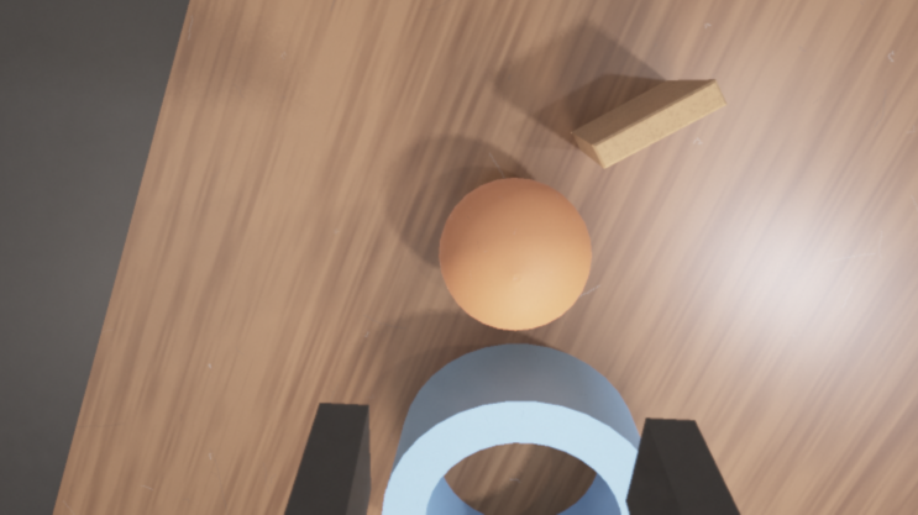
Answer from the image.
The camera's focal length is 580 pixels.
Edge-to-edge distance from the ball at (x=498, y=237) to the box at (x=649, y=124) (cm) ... 1.7
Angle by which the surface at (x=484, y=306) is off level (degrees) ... 37
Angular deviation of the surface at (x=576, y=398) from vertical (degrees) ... 0
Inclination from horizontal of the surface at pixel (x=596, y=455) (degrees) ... 0
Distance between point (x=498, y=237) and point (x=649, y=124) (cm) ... 5.9
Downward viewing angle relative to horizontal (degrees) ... 73
